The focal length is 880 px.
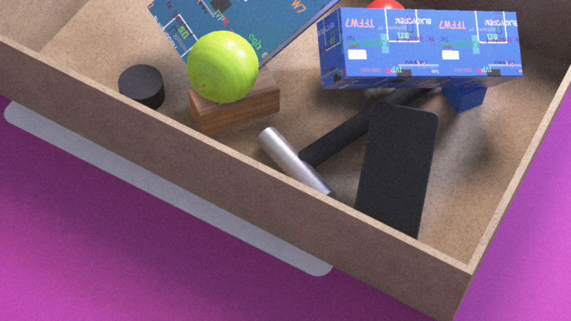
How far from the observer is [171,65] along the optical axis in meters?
1.087

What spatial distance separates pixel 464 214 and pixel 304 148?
0.650 ft

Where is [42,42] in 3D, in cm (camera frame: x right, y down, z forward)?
(-30.2, -14.6, 109.3)

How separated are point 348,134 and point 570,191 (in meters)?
0.260

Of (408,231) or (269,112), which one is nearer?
(408,231)

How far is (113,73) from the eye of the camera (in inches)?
42.47

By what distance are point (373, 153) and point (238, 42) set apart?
0.186 meters

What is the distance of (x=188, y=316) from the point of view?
0.907 meters

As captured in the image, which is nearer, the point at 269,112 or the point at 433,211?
the point at 433,211

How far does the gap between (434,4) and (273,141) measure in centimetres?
30.9

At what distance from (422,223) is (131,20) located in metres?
0.457

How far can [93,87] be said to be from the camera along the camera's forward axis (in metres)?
0.919

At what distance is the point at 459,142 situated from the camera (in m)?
1.030

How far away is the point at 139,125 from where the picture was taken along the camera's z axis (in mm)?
929

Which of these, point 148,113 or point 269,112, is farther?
point 269,112

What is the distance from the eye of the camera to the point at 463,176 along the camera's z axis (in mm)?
1004

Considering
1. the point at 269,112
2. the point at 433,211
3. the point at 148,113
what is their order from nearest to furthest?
the point at 148,113 < the point at 433,211 < the point at 269,112

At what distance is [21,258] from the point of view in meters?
0.941

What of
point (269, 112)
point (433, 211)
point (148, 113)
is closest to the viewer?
point (148, 113)

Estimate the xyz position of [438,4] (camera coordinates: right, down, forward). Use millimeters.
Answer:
(197, -202, 1134)

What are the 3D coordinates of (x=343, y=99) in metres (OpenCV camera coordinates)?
(0.070, -0.074, 1.062)

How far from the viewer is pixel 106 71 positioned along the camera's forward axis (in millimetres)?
1080

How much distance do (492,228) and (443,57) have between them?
20.8cm
